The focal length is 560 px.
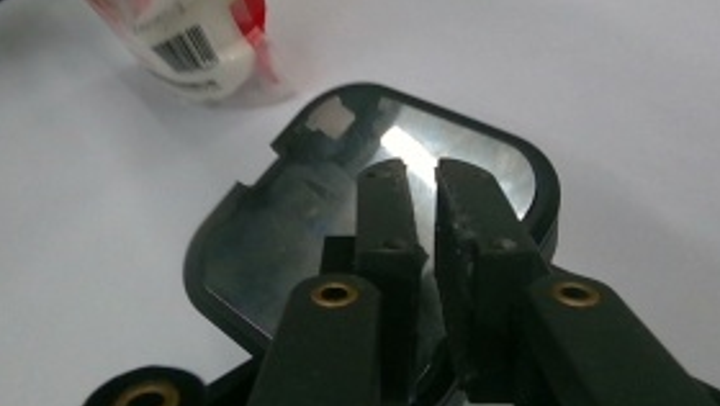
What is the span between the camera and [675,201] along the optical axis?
0.199m

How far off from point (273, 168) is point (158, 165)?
0.557 ft

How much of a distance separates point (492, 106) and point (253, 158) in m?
0.116

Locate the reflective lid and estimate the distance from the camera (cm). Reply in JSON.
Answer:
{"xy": [289, 227], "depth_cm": 12.9}

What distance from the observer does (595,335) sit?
0.203ft

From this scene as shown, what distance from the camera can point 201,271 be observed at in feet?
0.452

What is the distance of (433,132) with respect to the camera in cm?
12.6

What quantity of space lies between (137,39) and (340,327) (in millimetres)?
226

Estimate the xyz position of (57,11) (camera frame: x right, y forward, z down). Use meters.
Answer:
(-0.221, 0.409, -0.141)

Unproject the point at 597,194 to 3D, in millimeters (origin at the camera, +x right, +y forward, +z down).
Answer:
(90, 209, -4)

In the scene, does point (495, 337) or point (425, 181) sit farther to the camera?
point (425, 181)

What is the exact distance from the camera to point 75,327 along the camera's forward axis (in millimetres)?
251

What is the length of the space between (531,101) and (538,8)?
0.061 meters

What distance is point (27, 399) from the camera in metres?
0.239

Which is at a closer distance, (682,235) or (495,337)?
(495,337)

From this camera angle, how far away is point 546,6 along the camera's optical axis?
27.0 cm

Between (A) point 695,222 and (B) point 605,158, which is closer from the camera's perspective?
(A) point 695,222

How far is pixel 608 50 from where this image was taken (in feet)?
0.803
